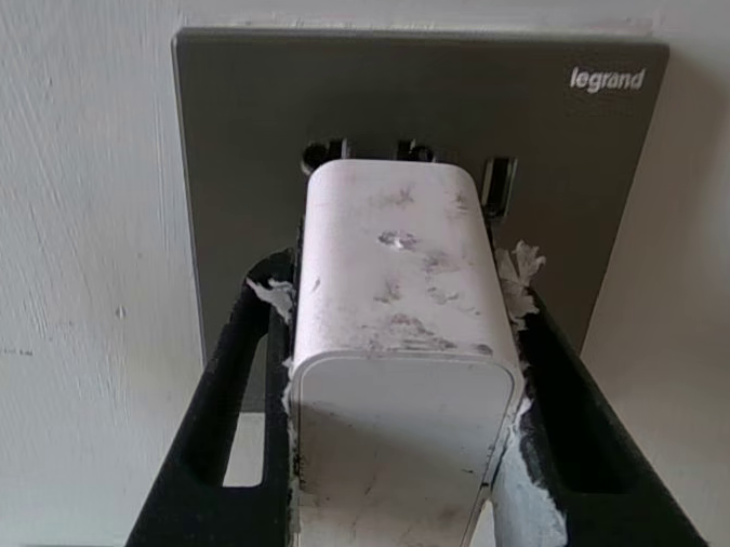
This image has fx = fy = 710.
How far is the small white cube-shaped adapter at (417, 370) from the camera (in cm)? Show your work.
Actual span ~ 2.8 cm
Edge pixels: (293, 364), (522, 376)
Span in the image = sqrt((522 - 293)**2 + (376 - 364)**2) = 229 px
Depth = focal length * actual span / span in the image = 710 * 2.8 / 229 = 8.7 cm
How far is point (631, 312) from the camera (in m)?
0.157
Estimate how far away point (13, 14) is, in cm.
12.7
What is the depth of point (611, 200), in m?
0.136
